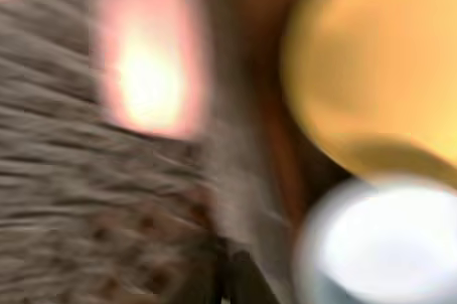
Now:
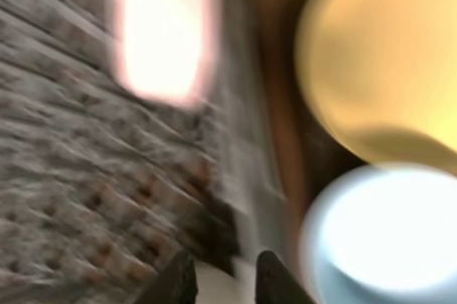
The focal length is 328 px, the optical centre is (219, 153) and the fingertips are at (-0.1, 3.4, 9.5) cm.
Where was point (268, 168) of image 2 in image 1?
[268, 194]
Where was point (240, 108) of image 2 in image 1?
[233, 134]
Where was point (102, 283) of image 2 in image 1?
out of view
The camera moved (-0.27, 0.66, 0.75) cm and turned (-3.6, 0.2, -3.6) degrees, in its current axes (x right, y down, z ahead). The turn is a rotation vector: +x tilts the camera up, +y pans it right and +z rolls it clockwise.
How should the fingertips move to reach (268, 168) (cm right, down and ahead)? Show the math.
Same point in image 1: (268, 194)
Lens distortion: small
Corrected for the turn = (268, 194) rotated by (3.6, -0.2, 3.6) degrees = (265, 176)
Parallax in y = 176 - 168 = 8 px, too small to triangulate
Estimated depth ~ 25.5 cm
Right of the camera = (x - centre x) * depth / focal length = (268 - 219) * 25.5 / 328 = 3.8 cm
Down from the camera = (y - centre y) * depth / focal length = (168 - 153) * 25.5 / 328 = 1.2 cm
Offset = (right, down, depth) - fingertips = (3.8, 1.2, 25.5) - (-0.1, 3.4, 9.5) = (3.9, -2.2, 16.0) cm
Between the fingers? no
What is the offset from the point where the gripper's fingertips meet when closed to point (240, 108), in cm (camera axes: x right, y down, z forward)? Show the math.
Same point in image 1: (233, 134)
Lens distortion: small
Corrected for the turn = (233, 134) rotated by (3.6, -0.2, 3.6) degrees = (234, 114)
Parallax in x = 234 - 240 = -6 px, too small to triangulate
Estimated depth ~ 24.7 cm
Right of the camera = (x - centre x) * depth / focal length = (240 - 219) * 24.7 / 328 = 1.6 cm
Down from the camera = (y - centre y) * depth / focal length = (108 - 153) * 24.7 / 328 = -3.4 cm
Offset = (right, down, depth) - fingertips = (1.6, -3.4, 24.7) - (-0.1, 3.4, 9.5) = (1.7, -6.8, 15.2) cm
Between the fingers? no
